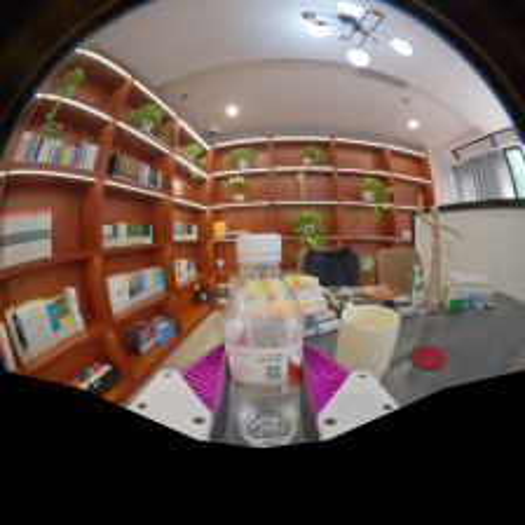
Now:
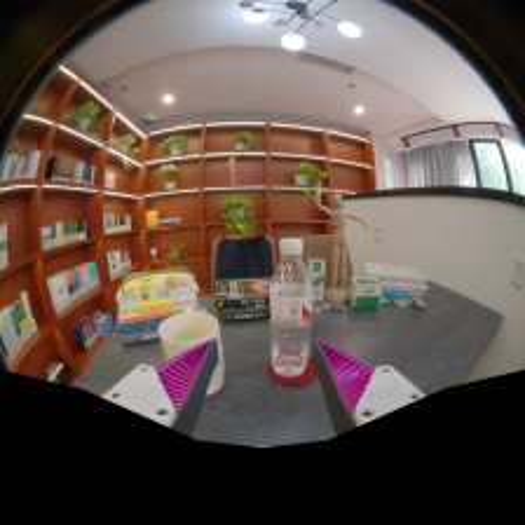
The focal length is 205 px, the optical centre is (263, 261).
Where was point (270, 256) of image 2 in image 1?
[357, 268]
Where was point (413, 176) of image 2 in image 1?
[465, 189]
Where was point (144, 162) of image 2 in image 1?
[210, 174]
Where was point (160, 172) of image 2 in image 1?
[228, 184]
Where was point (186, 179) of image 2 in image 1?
[255, 192]
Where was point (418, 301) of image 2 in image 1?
[488, 303]
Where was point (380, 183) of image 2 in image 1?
[439, 198]
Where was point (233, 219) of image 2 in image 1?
[304, 233]
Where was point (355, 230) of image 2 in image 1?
[426, 244]
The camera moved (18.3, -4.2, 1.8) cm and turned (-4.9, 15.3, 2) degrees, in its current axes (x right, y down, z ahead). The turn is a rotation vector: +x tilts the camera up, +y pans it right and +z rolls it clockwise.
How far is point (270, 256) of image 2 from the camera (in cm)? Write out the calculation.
Same point in image 1: (357, 268)
Lens distortion: too large to triangulate
Depth by eye ≈ 111.8 cm
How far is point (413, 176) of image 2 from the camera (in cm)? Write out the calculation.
Same point in image 1: (465, 189)
Lens distortion: too large to triangulate
Depth by eye ≈ 227.8 cm
